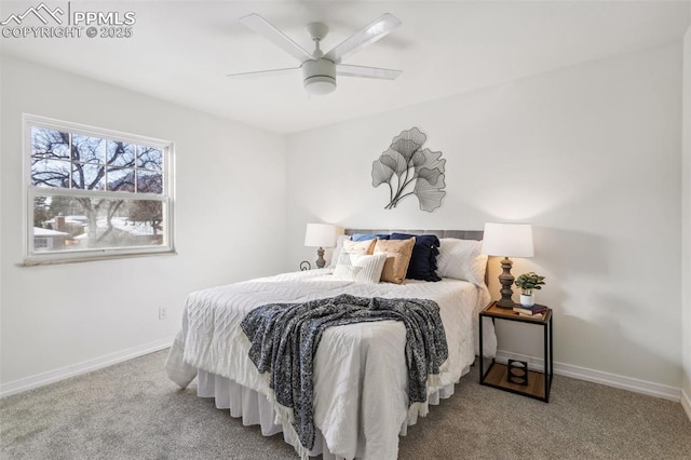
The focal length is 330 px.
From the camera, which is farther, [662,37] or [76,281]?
[76,281]

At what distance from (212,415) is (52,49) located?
9.43 feet

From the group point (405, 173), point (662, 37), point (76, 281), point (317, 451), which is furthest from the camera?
point (405, 173)

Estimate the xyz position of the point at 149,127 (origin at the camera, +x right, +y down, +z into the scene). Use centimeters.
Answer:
(-199, -104, 331)

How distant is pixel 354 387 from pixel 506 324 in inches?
82.2

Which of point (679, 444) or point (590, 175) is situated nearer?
point (679, 444)

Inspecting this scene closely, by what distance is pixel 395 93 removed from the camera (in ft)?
10.7

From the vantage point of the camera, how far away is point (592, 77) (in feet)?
8.58

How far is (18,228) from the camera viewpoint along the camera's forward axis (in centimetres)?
255

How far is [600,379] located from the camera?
256 cm

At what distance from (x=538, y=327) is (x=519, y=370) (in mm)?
401

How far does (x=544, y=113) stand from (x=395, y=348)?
248 cm

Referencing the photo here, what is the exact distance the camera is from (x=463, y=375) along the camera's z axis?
270 cm

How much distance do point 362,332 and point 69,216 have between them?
2.88m

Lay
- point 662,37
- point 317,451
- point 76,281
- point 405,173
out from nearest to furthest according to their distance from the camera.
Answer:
1. point 317,451
2. point 662,37
3. point 76,281
4. point 405,173

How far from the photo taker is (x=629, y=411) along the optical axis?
216cm

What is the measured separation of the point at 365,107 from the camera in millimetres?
3674

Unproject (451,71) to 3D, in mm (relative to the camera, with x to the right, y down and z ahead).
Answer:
(908, -1351, 2785)

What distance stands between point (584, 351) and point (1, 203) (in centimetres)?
469

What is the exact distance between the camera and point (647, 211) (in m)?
2.40

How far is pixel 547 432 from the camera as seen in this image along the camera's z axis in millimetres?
1948

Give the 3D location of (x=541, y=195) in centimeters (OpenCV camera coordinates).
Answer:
(170, -30, 283)

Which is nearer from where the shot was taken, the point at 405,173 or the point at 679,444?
the point at 679,444
